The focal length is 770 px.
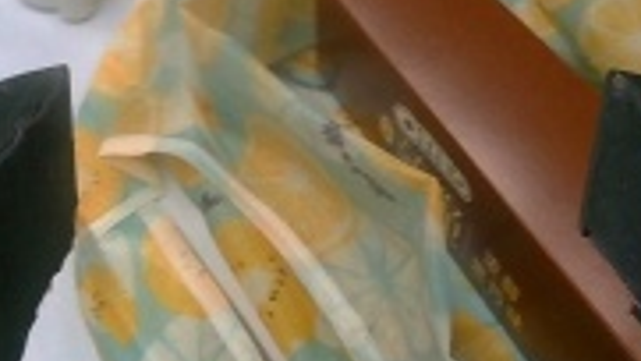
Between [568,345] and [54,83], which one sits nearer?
[54,83]

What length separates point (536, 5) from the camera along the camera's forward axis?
0.296 metres

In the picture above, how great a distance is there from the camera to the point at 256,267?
0.235 meters

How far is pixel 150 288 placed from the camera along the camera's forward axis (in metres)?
0.241

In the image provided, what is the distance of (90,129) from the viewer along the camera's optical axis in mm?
277

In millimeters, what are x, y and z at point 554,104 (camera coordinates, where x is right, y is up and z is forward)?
(69, 23, 235)

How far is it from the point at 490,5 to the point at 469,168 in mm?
66

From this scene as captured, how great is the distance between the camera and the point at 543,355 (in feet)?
0.758

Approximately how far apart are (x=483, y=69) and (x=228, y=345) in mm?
114

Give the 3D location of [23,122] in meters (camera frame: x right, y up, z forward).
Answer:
(-0.031, 0.006, 0.078)

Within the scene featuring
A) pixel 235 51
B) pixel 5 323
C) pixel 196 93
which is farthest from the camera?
pixel 196 93

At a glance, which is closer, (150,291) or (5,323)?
(5,323)

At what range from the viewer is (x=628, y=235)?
9.5 cm

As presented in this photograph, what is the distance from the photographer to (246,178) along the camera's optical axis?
0.810 ft

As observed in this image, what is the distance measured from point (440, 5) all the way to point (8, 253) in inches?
8.23

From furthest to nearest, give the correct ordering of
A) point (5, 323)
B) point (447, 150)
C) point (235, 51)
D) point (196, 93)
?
point (196, 93) > point (447, 150) > point (235, 51) > point (5, 323)

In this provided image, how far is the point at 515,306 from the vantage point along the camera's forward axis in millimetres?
234

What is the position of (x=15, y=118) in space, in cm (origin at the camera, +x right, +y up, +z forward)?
(-3.2, 0.7, 8.0)

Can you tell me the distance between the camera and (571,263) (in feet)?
0.672

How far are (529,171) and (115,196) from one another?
13.8 cm

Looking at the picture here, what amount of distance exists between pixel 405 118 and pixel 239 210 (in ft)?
0.199

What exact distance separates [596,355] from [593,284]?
0.73 inches

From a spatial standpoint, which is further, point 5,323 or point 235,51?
point 235,51
